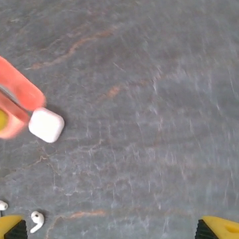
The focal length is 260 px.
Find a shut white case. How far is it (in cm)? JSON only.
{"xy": [46, 125], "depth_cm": 39.0}
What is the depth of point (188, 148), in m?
0.312
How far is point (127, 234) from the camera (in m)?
0.323
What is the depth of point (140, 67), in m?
0.363
